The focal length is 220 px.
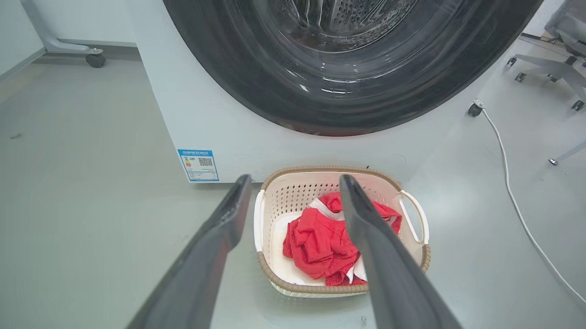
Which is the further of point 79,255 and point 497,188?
point 497,188

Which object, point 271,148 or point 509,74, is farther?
point 509,74

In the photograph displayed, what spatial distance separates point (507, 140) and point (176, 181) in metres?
1.301

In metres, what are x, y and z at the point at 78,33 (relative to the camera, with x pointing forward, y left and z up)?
(0.857, 0.899, 0.587)

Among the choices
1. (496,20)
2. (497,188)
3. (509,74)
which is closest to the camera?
(496,20)

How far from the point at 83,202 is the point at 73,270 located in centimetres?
17.2

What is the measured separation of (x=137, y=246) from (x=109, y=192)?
0.595ft

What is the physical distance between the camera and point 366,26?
357 millimetres

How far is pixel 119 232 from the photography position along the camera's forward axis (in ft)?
1.575

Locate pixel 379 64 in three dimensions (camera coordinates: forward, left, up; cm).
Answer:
(37.2, -14.4, 18.6)

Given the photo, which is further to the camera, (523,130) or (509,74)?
(509,74)

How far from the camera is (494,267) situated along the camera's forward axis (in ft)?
1.766

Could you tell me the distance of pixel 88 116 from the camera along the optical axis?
69.9 cm

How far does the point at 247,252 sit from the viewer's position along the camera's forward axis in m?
0.494

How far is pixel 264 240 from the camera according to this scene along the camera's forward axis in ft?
1.372

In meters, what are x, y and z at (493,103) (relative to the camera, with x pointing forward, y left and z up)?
(1.146, -1.066, 0.382)

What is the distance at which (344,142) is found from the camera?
493 mm

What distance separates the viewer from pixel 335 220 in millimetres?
473

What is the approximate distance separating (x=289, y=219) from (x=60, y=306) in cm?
46.2

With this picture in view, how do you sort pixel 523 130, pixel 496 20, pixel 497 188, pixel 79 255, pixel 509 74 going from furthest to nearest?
pixel 509 74
pixel 523 130
pixel 497 188
pixel 79 255
pixel 496 20

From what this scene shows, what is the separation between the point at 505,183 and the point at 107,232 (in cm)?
118.5

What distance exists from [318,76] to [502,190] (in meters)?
0.784

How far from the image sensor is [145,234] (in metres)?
0.485
